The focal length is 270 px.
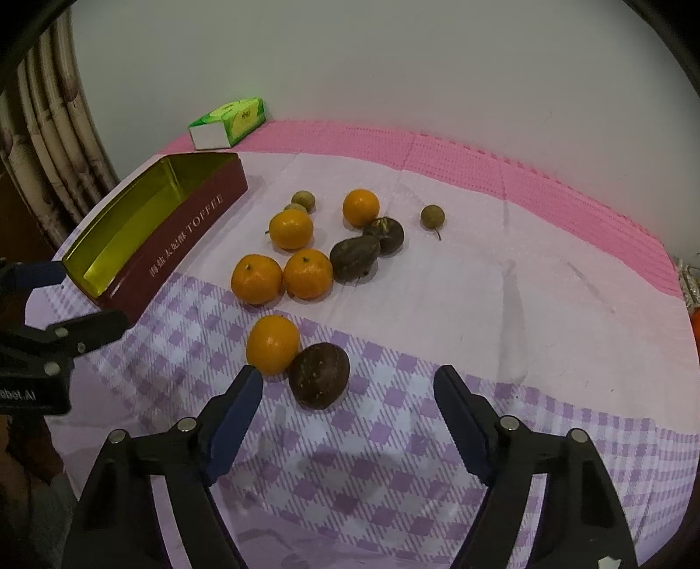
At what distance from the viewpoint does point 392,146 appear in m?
0.367

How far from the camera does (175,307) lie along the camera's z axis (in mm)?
208

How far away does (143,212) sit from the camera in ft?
0.982

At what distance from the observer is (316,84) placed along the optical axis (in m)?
0.373

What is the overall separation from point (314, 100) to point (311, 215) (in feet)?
1.022

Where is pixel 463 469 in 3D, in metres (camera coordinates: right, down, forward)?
(0.074, 0.111, 0.136)

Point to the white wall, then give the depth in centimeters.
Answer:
[394, 66], 31.1 centimeters

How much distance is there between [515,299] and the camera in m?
0.207

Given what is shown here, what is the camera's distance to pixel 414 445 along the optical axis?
148 mm

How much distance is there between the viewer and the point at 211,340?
0.190 meters

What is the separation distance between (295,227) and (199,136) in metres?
0.371

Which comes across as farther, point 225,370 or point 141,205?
point 141,205

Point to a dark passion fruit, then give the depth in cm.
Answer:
(318, 375), 14.8 cm

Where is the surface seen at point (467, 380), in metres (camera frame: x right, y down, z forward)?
(0.084, 0.059, 0.171)

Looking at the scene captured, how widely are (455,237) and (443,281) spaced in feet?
0.201

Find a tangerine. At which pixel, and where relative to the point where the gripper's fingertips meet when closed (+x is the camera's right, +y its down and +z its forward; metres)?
[272,345], offset (-0.048, -0.007, 0.030)

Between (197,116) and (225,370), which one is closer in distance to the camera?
(225,370)

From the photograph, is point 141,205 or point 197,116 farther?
point 197,116

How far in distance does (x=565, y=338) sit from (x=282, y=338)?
23.7 centimetres

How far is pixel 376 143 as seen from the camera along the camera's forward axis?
0.375m
